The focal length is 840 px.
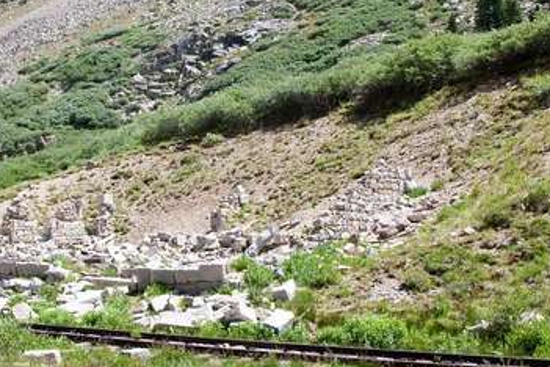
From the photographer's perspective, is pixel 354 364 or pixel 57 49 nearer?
pixel 354 364

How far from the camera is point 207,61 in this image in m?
41.8

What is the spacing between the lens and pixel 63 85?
46637mm

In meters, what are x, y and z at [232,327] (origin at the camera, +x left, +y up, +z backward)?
(0.63, -2.11, -12.52)

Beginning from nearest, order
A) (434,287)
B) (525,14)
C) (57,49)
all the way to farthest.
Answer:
(434,287)
(525,14)
(57,49)

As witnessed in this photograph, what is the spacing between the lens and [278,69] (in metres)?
35.7

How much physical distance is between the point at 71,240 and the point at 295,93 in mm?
8266

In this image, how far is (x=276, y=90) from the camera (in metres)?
26.3

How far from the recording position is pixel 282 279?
14.8 metres

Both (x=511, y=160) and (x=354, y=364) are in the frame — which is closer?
(x=354, y=364)

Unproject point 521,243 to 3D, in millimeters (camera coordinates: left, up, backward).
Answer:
(-3749, -908, -13385)

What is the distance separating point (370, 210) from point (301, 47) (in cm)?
2150

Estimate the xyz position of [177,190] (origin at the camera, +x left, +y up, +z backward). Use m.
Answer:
(2.78, -0.20, -23.83)

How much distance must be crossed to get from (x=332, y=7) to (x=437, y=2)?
19.9ft

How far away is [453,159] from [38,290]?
909 centimetres

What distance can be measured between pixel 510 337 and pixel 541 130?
23.8 feet

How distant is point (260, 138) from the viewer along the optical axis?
82.3 feet

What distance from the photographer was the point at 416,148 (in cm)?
1968

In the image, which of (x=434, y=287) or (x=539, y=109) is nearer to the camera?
(x=434, y=287)

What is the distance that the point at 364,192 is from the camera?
734 inches

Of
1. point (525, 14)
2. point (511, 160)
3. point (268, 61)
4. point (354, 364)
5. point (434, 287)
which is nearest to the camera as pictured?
point (354, 364)

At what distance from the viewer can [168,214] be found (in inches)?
897

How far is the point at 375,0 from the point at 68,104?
642 inches
